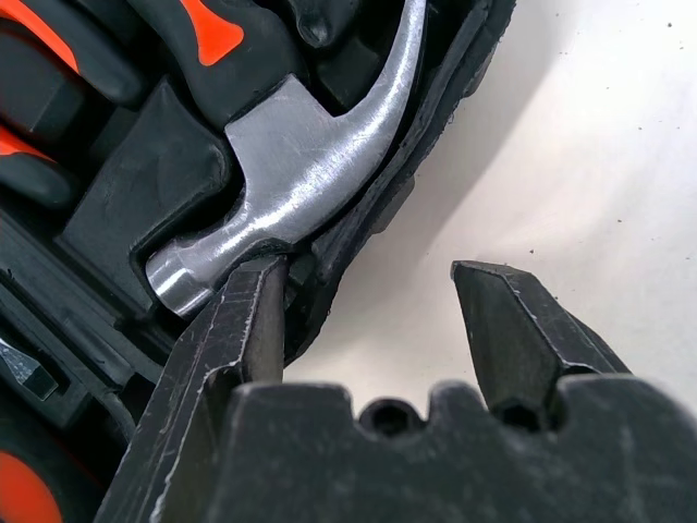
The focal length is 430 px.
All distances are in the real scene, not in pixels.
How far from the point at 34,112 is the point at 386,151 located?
98 mm

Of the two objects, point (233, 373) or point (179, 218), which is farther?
point (179, 218)

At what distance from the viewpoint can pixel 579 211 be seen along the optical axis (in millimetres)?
112

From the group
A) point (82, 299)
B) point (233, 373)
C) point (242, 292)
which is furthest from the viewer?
point (82, 299)

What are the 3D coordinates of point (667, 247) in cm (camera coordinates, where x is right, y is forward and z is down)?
(8.3, 10.8, -0.3)

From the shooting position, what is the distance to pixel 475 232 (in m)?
0.115

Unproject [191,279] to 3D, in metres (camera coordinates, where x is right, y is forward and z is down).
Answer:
(-0.038, 0.107, 0.005)

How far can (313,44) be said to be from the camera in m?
0.103

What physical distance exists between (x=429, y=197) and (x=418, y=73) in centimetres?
3.2

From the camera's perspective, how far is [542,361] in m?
0.068

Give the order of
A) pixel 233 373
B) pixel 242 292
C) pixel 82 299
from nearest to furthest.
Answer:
1. pixel 233 373
2. pixel 242 292
3. pixel 82 299

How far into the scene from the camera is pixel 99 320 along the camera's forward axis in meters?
0.109

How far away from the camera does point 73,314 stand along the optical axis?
0.111 meters

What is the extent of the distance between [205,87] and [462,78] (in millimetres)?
63

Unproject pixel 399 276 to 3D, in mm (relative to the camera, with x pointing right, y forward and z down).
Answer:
(15, 117, 5)

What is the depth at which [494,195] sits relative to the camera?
115 millimetres

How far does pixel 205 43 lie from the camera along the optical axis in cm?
10.6

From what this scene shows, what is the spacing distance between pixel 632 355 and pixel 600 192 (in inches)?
1.67

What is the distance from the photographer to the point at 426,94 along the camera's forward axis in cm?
10.1

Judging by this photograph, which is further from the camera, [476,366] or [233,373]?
[476,366]

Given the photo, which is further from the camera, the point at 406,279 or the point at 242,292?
the point at 406,279

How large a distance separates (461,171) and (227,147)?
0.062m

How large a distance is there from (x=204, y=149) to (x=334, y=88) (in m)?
0.037
